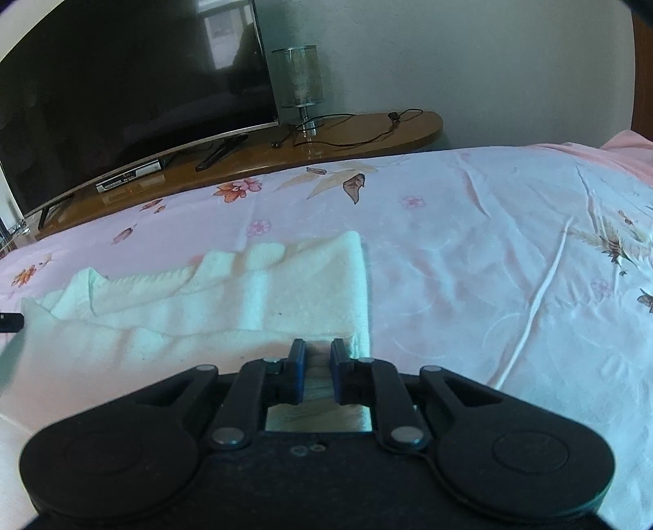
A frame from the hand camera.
(1) How much distance separates the camera from the wooden TV stand at (367,130)?
Options: 774mm | 515mm
Solution: 774mm
(2) The large dark television at (122,89) is how far from the camera?
Options: 1142mm | 618mm
Solution: 618mm
(3) How far apart are the pale mint knitted garment at (229,309) and the large dark television at (122,89) in real space, point to point?
Options: 1616mm | 5603mm | 3009mm | 868mm
Solution: 868mm
(4) Which is nearer to us in this shot, point (522,80) or the pale mint knitted garment at (229,309)?
Options: point (522,80) | the pale mint knitted garment at (229,309)
Solution: the pale mint knitted garment at (229,309)
(5) In this image, which is closer: point (319,60) or point (388,460)?
Options: point (319,60) | point (388,460)
Solution: point (388,460)
(6) What's the depth to point (430,161)?
Options: 937mm | 583mm | 362mm | 1506mm
Solution: 362mm
(7) Point (187,116) is it farther from camera than point (174,49)?
Options: Yes | No
Solution: Yes
(8) Is the camera more than 140mm away from point (461,176)?
Options: Yes | No
Solution: Yes
